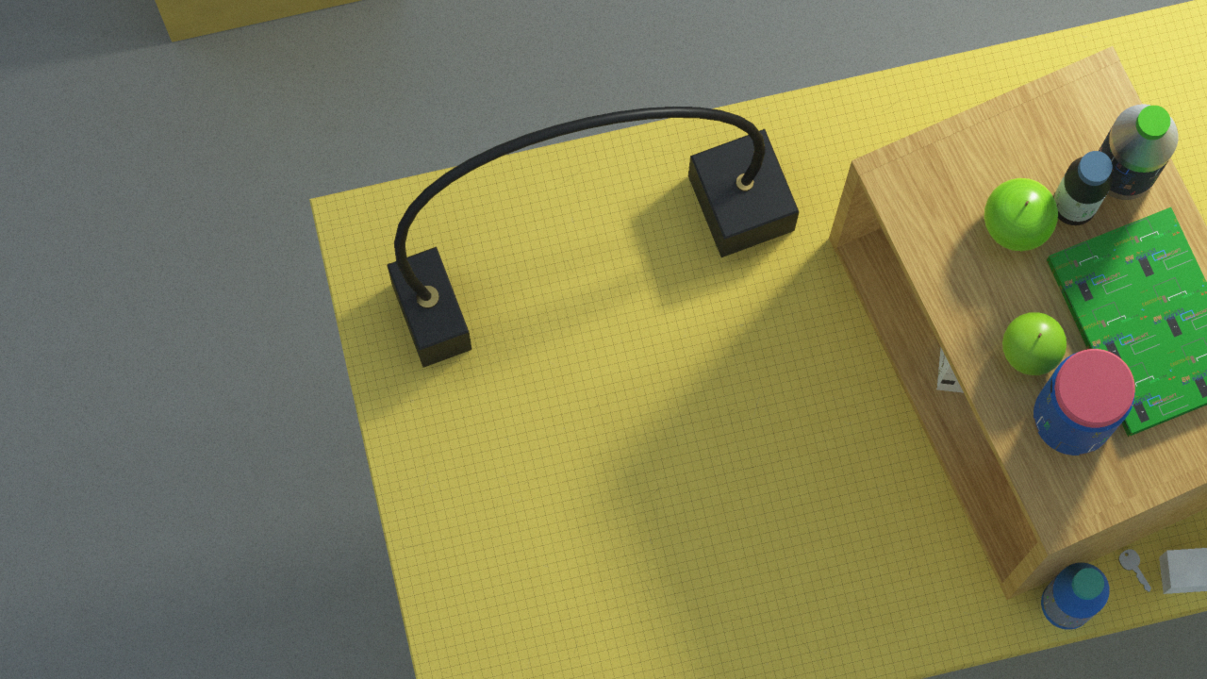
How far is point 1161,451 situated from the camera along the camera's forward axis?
278.3 centimetres

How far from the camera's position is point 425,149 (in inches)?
152.46

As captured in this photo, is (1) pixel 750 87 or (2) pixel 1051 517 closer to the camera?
(2) pixel 1051 517

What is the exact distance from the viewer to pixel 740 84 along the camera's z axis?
12.784 ft

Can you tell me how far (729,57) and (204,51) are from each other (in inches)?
27.55

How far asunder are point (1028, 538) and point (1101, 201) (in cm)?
42.1

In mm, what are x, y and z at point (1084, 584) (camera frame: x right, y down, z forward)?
(476, 242, 2897)

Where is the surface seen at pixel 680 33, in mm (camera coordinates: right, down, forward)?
(103, -409, 3913)

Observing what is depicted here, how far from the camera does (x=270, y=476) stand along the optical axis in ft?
12.357

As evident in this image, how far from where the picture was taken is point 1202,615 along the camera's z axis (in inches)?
146.87

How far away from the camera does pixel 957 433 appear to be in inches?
120.18

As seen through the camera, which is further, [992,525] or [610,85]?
[610,85]

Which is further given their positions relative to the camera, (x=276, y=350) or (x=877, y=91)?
(x=276, y=350)

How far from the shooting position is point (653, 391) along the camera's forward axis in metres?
3.078

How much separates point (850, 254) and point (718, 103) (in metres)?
0.830

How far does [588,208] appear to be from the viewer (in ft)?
10.255

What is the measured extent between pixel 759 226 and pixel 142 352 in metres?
1.082

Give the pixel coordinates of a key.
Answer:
[1132,565]

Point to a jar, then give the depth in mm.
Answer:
(1084,402), 2661 mm
